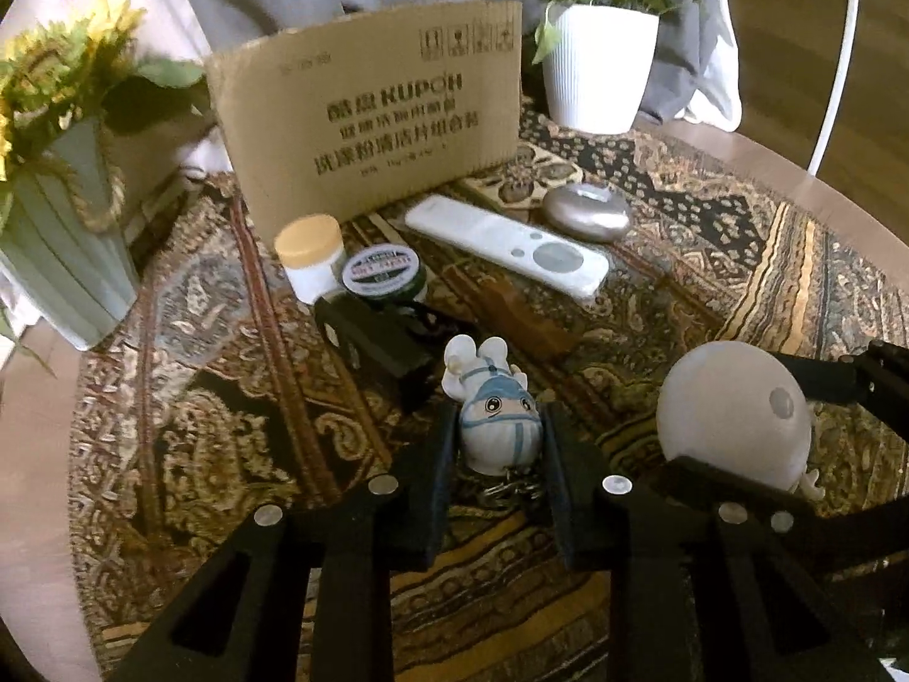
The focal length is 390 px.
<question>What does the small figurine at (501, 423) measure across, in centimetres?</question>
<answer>2.2 centimetres</answer>
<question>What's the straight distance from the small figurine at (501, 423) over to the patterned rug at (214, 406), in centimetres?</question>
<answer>15.8 centimetres</answer>
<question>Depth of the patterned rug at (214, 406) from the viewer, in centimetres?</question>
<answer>15.8 centimetres</answer>
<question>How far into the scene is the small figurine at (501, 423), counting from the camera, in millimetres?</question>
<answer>110 millimetres</answer>
